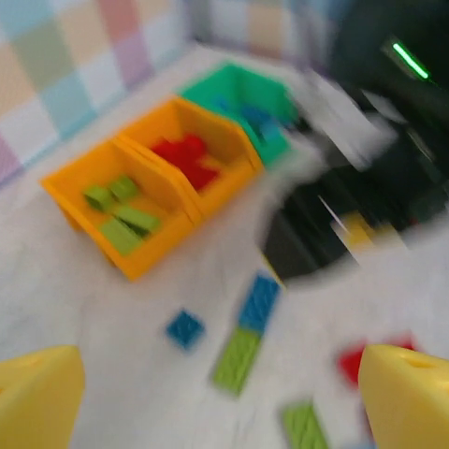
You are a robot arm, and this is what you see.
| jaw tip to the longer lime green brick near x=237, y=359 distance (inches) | 11.9 |
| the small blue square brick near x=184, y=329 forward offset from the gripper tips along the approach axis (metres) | 0.234 |
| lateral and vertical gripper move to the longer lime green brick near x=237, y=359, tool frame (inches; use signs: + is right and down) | (0.8, 8.5) |
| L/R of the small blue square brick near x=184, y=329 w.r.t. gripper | left |
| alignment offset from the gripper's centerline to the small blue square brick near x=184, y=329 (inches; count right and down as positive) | (-1.4, 7.8) |
